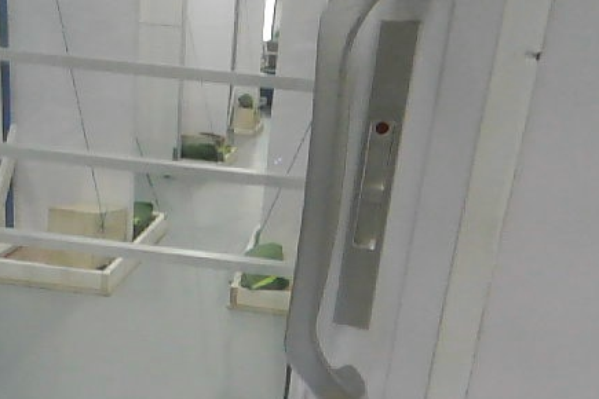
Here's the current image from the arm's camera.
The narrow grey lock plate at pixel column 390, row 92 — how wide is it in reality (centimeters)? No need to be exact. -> About 3 centimeters across.
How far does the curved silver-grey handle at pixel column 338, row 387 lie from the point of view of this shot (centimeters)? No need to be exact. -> Roughly 51 centimeters from the viewpoint.
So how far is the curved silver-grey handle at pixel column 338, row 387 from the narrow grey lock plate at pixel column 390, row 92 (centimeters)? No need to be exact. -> Roughly 21 centimeters in a straight line.
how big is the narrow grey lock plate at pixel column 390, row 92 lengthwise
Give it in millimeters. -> close to 216 millimeters
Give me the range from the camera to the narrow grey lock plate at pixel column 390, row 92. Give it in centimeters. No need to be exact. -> It's about 46 centimeters away.
